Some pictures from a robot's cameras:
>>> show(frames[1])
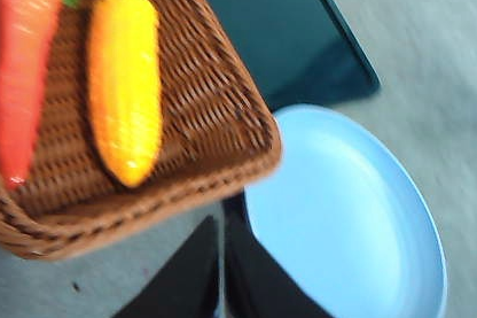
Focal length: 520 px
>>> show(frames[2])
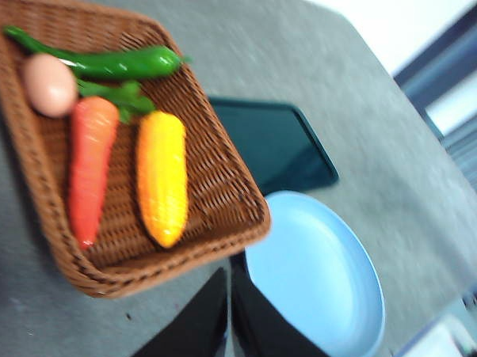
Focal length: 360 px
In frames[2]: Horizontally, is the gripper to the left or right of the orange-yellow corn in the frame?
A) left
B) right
B)
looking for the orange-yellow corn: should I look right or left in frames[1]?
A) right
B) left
B)
